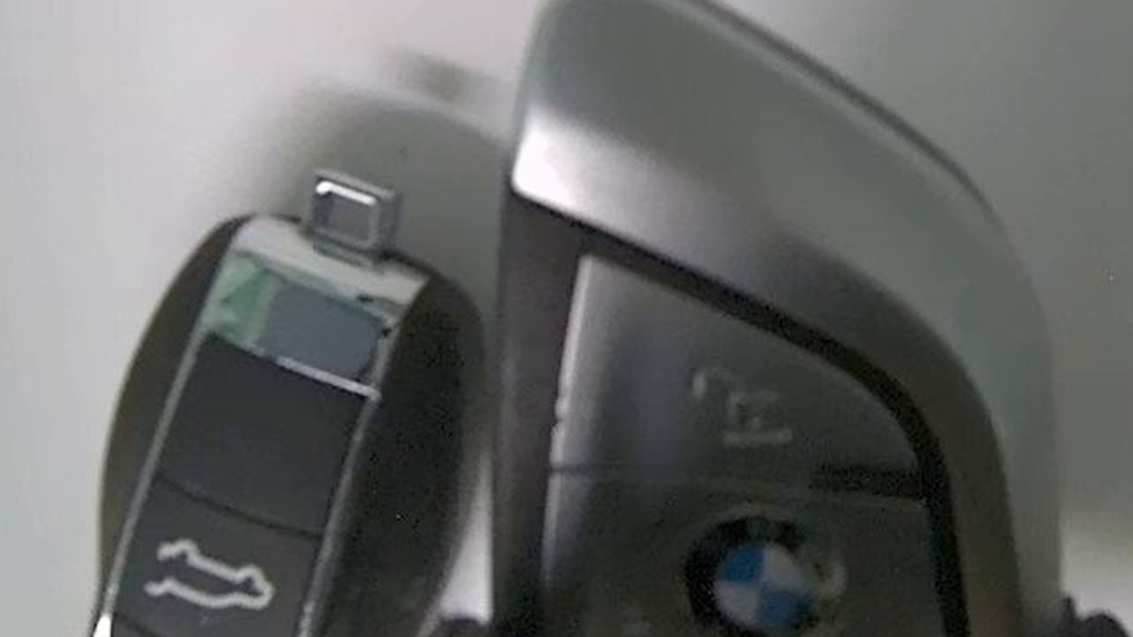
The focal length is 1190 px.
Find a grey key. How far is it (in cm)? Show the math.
Pixel: (692, 393)
Edge pixels: (562, 362), (870, 390)
Apparent span = √((870 - 562)² + (390 - 362)²) = 309 px
Actual span ≈ 2.1 cm
Depth = focal length × actual span / apparent span = 1190 × 2.1 / 309 = 8.1 cm
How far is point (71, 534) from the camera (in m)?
0.116
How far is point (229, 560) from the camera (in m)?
0.098
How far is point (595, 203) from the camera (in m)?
0.077
